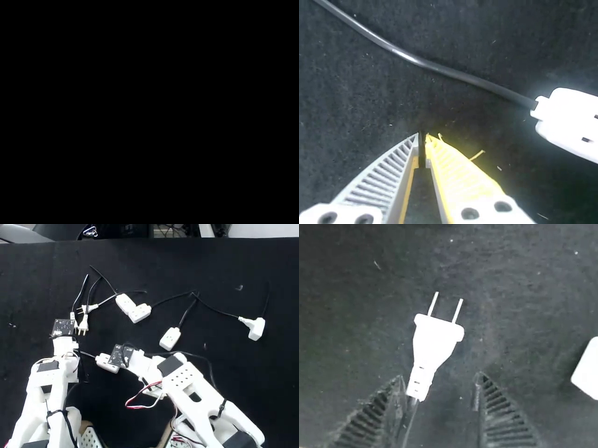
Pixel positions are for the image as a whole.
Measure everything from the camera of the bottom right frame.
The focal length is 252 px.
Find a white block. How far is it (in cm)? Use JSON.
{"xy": [592, 370], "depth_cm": 13.8}
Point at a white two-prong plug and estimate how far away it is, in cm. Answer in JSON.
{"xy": [434, 347], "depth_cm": 12.8}
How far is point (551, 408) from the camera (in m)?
0.158
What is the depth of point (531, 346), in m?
0.142
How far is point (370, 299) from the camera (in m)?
0.129
